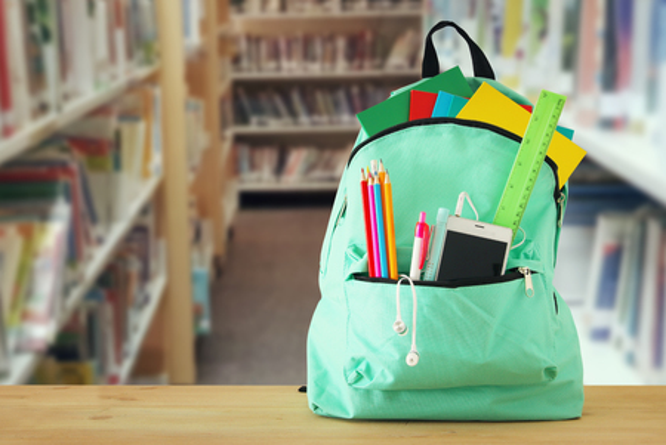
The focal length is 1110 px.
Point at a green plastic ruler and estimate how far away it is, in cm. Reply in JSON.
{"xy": [529, 160], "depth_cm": 108.3}
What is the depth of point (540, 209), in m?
1.140
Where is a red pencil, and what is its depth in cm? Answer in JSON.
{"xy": [367, 225], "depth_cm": 109.7}
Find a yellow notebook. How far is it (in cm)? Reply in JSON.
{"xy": [517, 124], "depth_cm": 112.8}
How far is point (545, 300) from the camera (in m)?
1.121
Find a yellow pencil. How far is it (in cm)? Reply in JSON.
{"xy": [389, 226], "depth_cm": 108.7}
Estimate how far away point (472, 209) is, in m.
1.110
